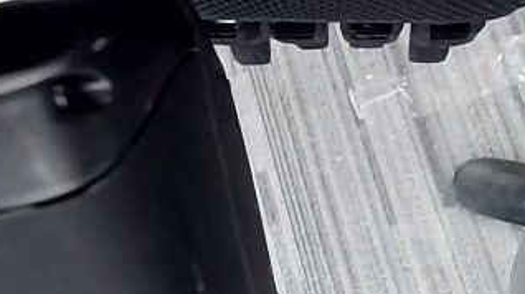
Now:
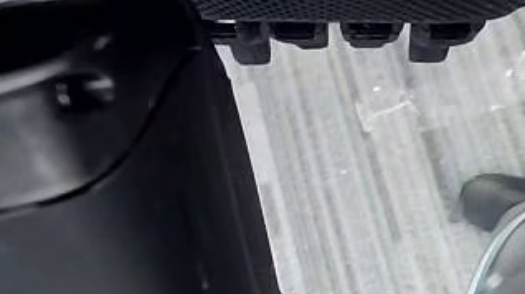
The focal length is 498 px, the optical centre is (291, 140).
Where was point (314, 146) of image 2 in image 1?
[309, 133]
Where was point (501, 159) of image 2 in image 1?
[493, 143]
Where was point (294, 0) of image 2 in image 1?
on the gripper
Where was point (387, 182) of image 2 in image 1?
[381, 167]
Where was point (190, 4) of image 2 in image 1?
on the gripper
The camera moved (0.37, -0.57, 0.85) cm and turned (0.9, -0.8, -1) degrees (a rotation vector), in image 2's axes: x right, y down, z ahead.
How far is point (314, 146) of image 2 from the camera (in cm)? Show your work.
Same point in image 1: (309, 133)
Lens distortion: small
Corrected for the turn = (309, 133) rotated by (-0.9, 0.8, 1) degrees = (316, 141)
Disparity in y = 141 - 146 = -5 px, too small to triangulate
Depth: about 61.6 cm
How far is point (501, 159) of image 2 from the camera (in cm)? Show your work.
Same point in image 1: (493, 143)
Lens distortion: small
Corrected for the turn = (493, 143) rotated by (-0.9, 0.8, 1) degrees = (501, 154)
Disparity in y = 154 - 159 = -5 px, too small to triangulate
Depth: about 55.7 cm
